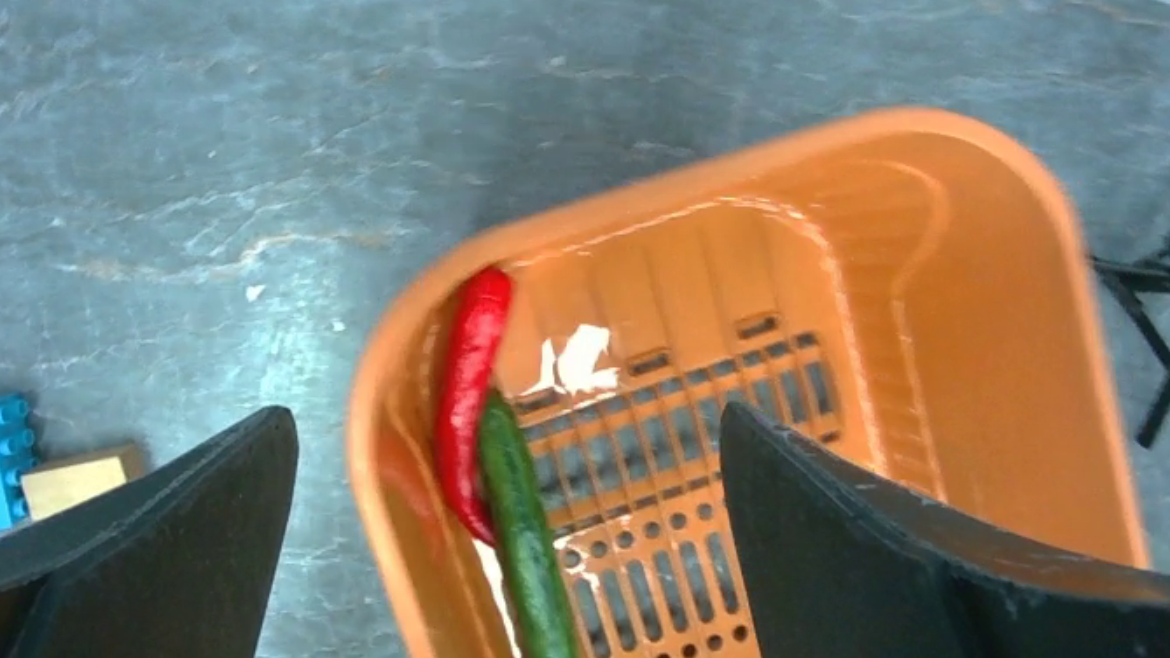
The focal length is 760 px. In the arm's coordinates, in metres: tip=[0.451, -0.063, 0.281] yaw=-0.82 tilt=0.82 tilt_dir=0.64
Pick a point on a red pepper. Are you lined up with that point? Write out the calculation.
Red pepper: pixel (469, 398)
Going straight down, the gripper lands at: (457, 332)
Gap right in the image ≈ 0.005 m
Gap up in the image ≈ -0.032 m
Image right, in the arm's axes = (cos(yaw), sin(yaw)) = (cos(-0.82), sin(-0.82)) = (0.682, -0.731)
Image up, in the arm's axes = (-sin(yaw), cos(yaw)) = (0.731, 0.682)
Move = gap right * image right + gap up * image up = 0.005 * (0.682, -0.731) + (-0.032) * (0.731, 0.682) = (-0.020, -0.025) m
Target = tip + move = (0.451, -0.063) + (-0.020, -0.025) = (0.431, -0.088) m
Length of the move = sqrt((-0.020)^2 + (-0.025)^2) = 0.032 m
Lined up (within 0.02 m)? 0.032 >= 0.02, so no
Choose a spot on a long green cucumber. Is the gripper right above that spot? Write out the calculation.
Long green cucumber: pixel (529, 571)
Going straight down, the gripper lands at: (457, 332)
Gap right in the image ≈ 0.034 m
Gap up in the image ≈ -0.122 m
Image right, in the arm's axes = (cos(yaw), sin(yaw)) = (cos(-0.82), sin(-0.82)) = (0.682, -0.731)
Image up, in the arm's axes = (-sin(yaw), cos(yaw)) = (0.731, 0.682)
Move = gap right * image right + gap up * image up = 0.034 * (0.682, -0.731) + (-0.122) * (0.731, 0.682) = (-0.066, -0.108) m
Target = tip + move = (0.451, -0.063) + (-0.066, -0.108) = (0.385, -0.171) m
Length of the move = sqrt((-0.066)^2 + (-0.108)^2) = 0.127 m
Lined up (within 0.02 m)? 0.127 >= 0.02, so no
